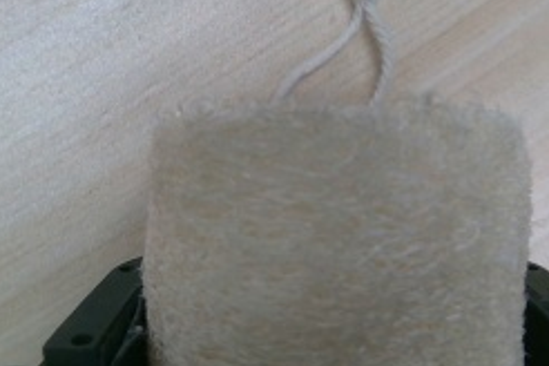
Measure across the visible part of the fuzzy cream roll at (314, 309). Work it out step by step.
Physical span ≈ 5.5 cm
Opposite edges: (148, 311), (523, 308)
Span in the image = √((523 − 148)² + (311 − 308)²) = 375 px
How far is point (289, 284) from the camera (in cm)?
6.2
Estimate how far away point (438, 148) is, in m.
0.06
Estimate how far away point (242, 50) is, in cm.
10.7
